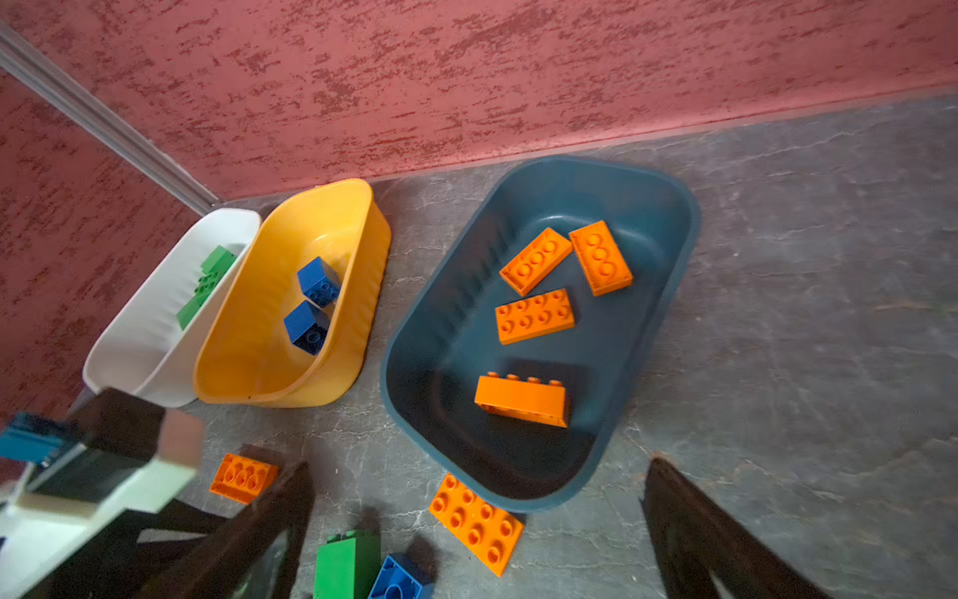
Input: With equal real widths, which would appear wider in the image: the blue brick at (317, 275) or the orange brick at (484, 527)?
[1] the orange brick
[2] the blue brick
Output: 1
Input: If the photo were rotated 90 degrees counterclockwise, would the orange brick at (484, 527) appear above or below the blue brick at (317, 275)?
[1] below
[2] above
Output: 2
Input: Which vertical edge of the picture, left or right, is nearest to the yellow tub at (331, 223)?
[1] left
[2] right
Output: 1
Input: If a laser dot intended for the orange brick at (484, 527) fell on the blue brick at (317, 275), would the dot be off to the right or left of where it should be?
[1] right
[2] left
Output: 2
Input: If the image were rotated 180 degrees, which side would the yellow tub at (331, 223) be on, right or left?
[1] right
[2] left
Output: 1
